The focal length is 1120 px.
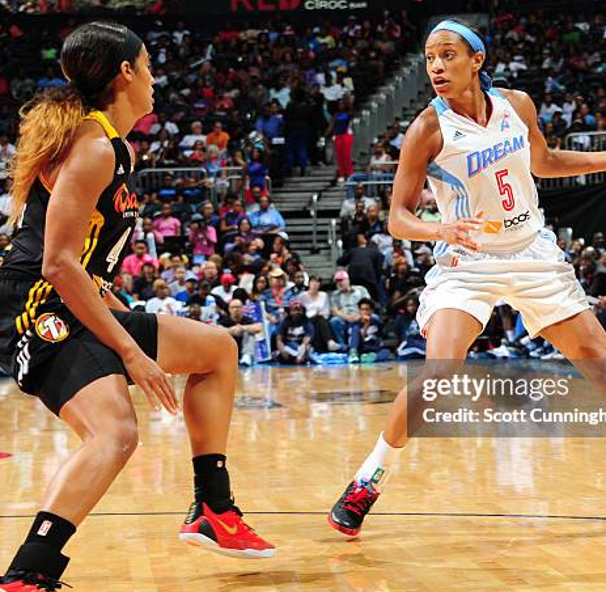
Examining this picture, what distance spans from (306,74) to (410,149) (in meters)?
18.6

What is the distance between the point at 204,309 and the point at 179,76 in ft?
32.4

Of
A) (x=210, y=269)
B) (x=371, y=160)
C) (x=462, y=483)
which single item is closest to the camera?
(x=462, y=483)

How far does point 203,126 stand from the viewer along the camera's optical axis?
20909 mm

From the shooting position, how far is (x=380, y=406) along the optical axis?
9059mm

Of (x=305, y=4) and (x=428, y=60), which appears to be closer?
(x=428, y=60)

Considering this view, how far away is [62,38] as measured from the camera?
934 inches

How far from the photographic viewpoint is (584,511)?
4.63 m

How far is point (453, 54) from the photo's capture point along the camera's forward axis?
453cm

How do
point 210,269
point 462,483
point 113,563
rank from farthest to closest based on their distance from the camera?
1. point 210,269
2. point 462,483
3. point 113,563

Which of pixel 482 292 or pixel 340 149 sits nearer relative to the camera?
pixel 482 292

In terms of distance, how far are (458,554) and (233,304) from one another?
33.5ft

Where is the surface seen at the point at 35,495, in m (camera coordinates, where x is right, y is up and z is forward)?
(-1.27, -0.95, 5.38)

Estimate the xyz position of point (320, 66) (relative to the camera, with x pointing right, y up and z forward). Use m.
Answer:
(0.35, 4.78, 23.20)

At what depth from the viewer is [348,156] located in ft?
64.6

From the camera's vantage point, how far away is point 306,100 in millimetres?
20608

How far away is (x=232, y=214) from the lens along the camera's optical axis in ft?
55.1

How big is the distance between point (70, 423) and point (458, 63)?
7.15ft

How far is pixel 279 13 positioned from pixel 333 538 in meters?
21.8

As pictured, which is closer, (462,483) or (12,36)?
(462,483)

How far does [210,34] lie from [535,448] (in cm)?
1983

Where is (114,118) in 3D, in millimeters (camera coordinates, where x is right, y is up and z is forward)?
(-607, 572, 3615)

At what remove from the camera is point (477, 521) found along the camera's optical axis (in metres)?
4.51
